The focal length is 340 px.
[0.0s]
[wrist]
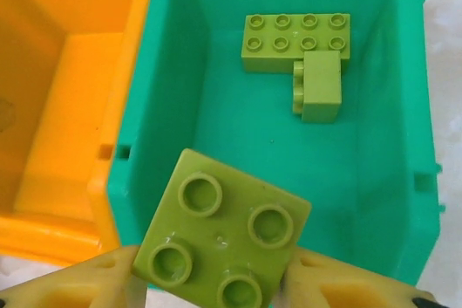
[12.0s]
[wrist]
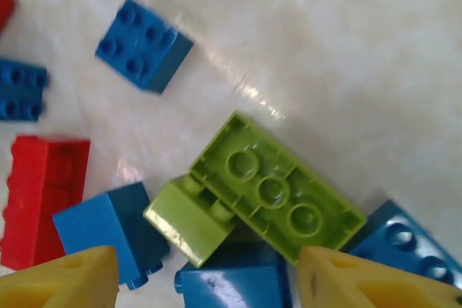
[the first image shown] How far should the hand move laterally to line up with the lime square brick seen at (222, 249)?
Right by 0.003 meters
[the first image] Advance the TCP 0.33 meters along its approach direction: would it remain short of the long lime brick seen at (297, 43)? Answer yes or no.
No
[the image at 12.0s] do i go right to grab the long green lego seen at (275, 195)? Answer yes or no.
Yes
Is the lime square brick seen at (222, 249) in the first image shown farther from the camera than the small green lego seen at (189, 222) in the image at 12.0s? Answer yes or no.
No
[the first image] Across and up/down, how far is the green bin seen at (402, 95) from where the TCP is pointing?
Right by 0.073 meters and up by 0.030 meters
